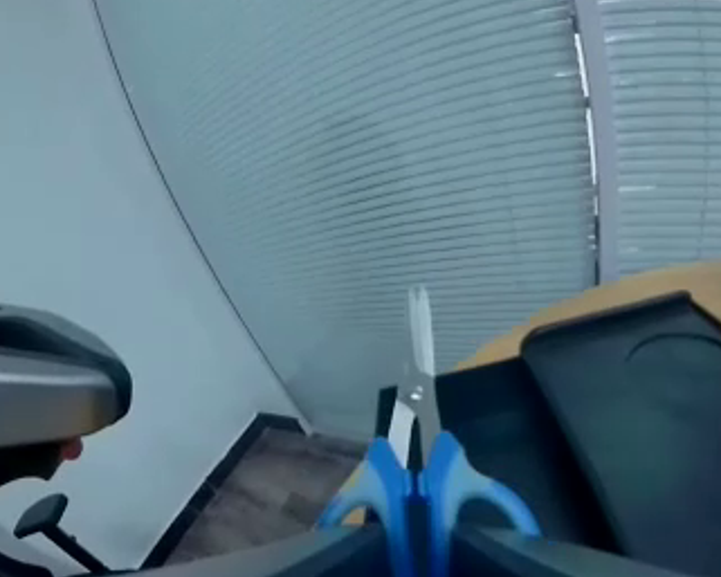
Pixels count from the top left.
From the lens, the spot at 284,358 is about 115.4 cm away.
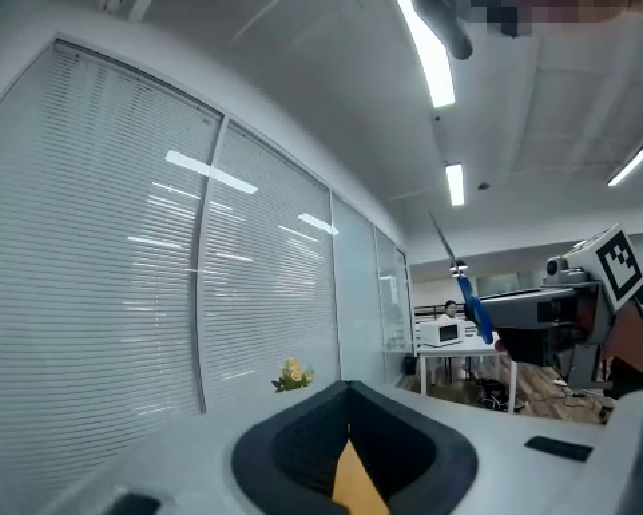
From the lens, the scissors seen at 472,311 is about 16.1 cm away.
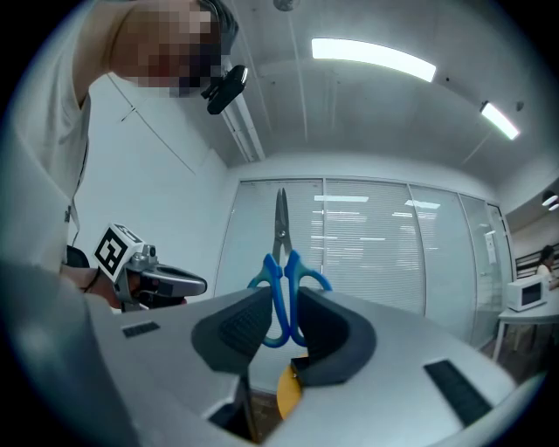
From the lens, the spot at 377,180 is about 127.5 cm away.
